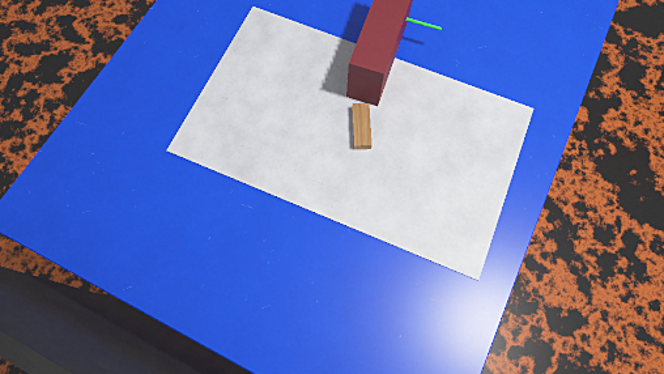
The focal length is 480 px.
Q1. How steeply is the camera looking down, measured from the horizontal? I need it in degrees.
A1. 70

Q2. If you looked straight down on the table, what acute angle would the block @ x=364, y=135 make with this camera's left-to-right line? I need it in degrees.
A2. 88

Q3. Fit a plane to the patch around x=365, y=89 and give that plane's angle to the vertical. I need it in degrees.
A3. 0

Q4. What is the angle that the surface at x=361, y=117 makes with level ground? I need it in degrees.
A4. 0

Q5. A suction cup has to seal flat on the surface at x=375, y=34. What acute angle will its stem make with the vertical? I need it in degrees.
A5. 0

